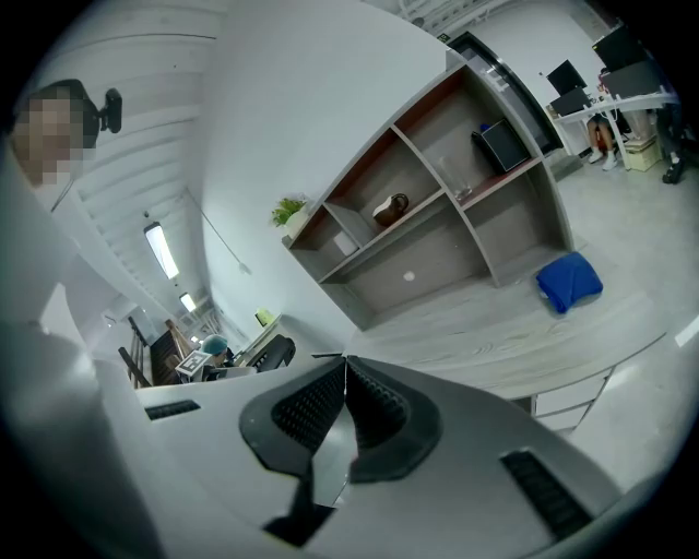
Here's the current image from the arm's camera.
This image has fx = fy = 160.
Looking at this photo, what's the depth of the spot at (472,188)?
41.0 centimetres

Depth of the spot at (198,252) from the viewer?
229.4 centimetres

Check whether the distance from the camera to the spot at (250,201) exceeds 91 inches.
no

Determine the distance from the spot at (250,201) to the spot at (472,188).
117.9 centimetres

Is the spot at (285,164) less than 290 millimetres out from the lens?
no

